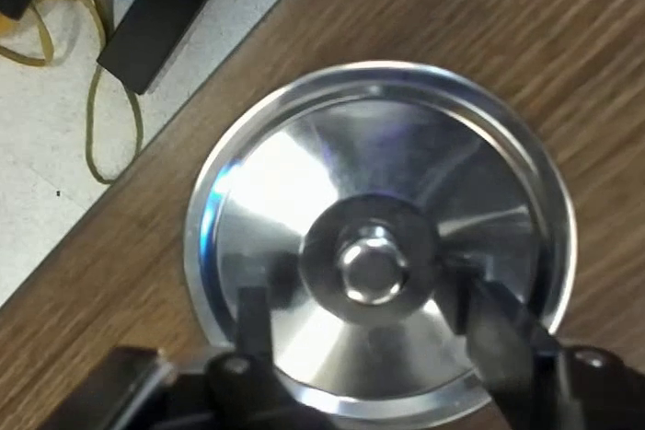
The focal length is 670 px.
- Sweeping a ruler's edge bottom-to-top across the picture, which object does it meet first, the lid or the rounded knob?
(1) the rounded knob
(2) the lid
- 1
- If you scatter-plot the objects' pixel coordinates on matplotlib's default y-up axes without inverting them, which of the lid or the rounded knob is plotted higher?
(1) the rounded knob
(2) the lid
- 1
